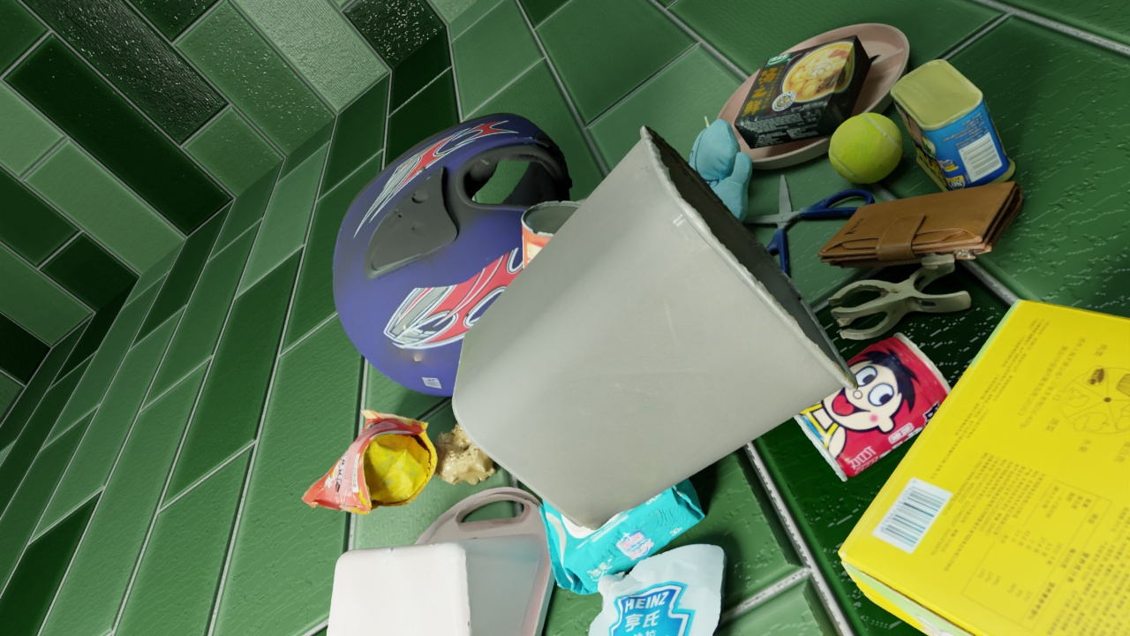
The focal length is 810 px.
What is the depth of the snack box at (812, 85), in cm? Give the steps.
Endpoints: (738, 113), (865, 81)
Real size ≈ 14.0 cm
Size in pixels = sqrt((865 - 738)^2 + (113 - 81)^2) = 131 px
Depth = focal length * real size / size in pixels = 810 * 14.0 / 131 = 86.6 cm
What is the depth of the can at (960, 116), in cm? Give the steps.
Endpoints: (921, 65), (977, 186)
Real size ≈ 11.4 cm
Size in pixels = sqrt((977 - 921)^2 + (186 - 65)^2) = 133 px
Depth = focal length * real size / size in pixels = 810 * 11.4 / 133 = 69.4 cm
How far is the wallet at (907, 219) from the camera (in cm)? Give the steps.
Endpoints: (818, 251), (1015, 217)
Real size ≈ 16.3 cm
Size in pixels = sqrt((1015 - 818)^2 + (251 - 217)^2) = 200 px
Depth = focal length * real size / size in pixels = 810 * 16.3 / 200 = 66.0 cm
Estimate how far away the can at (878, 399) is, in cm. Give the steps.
Endpoints: (817, 448), (930, 359)
Real size ≈ 10.1 cm
Size in pixels = sqrt((930 - 817)^2 + (448 - 359)^2) = 144 px
Depth = focal length * real size / size in pixels = 810 * 10.1 / 144 = 56.8 cm
